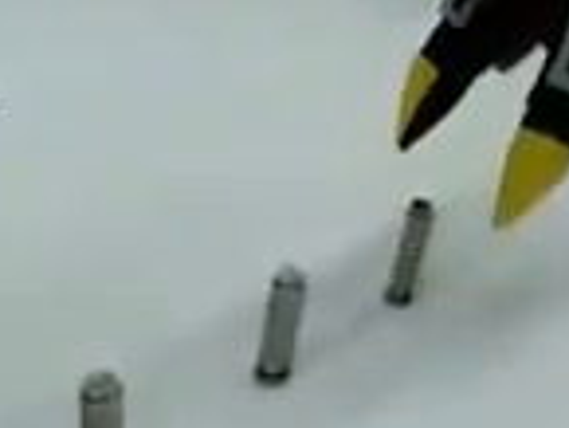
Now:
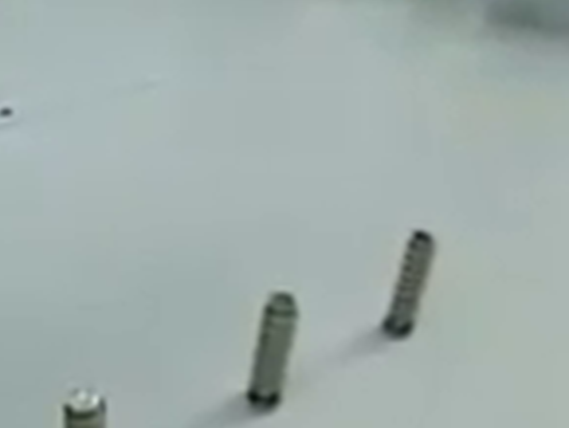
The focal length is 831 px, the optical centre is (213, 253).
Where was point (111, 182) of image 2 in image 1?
[99, 164]
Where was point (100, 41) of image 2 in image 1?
[74, 24]
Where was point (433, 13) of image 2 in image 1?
out of view
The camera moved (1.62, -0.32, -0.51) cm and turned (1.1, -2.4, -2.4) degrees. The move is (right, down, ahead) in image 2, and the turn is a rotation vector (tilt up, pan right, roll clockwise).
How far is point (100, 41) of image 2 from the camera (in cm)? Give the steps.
In image 1: (74, 24)
Lens distortion: too large to triangulate
Depth ≈ 70.0 cm
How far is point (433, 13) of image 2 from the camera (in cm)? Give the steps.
In image 1: out of view, so can't triangulate
Depth ≈ 85.8 cm
